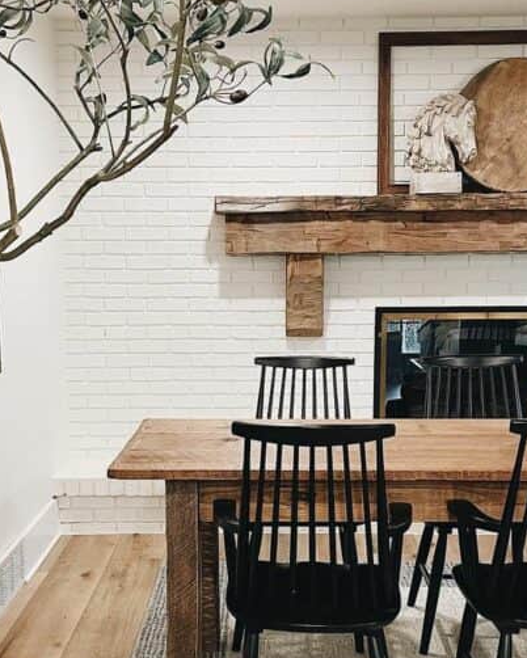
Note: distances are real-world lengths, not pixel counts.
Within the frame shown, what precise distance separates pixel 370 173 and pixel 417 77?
1.54 ft

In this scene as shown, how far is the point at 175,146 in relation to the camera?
4730 millimetres

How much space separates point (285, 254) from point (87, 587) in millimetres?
1796

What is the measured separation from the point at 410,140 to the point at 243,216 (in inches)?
32.8

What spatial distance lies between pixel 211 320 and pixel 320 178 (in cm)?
84

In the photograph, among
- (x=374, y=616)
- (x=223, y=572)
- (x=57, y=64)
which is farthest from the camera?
(x=57, y=64)

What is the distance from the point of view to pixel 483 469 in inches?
98.8

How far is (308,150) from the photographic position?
185 inches

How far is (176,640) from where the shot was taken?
2.57 m

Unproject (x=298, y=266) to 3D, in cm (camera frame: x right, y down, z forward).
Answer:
(16, -29, 463)

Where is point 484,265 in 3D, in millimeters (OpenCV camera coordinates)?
(1048, -297, 4733)

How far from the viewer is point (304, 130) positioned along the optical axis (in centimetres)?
470

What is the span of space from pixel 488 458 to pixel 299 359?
1.17 meters

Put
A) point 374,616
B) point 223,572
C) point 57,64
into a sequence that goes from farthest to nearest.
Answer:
point 57,64 > point 223,572 > point 374,616

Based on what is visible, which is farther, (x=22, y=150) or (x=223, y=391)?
(x=223, y=391)

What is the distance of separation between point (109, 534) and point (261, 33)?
95.0 inches

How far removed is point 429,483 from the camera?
2.58m

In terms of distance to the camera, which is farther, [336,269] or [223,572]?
[336,269]

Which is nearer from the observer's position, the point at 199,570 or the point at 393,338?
the point at 199,570

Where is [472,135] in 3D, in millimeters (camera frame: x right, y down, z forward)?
(934, -857, 4512)

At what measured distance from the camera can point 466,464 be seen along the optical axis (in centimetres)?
256

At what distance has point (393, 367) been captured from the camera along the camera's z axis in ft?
15.7

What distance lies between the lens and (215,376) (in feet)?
15.8
